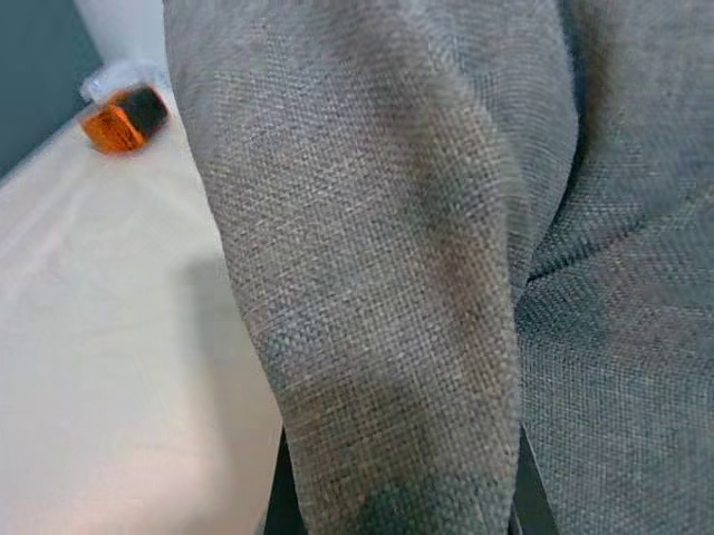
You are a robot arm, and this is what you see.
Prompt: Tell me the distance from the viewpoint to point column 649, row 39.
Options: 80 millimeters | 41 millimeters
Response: 80 millimeters

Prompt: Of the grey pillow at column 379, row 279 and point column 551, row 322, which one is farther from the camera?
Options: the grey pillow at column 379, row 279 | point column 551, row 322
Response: point column 551, row 322

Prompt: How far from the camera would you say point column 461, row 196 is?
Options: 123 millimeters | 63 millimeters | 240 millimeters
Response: 63 millimeters

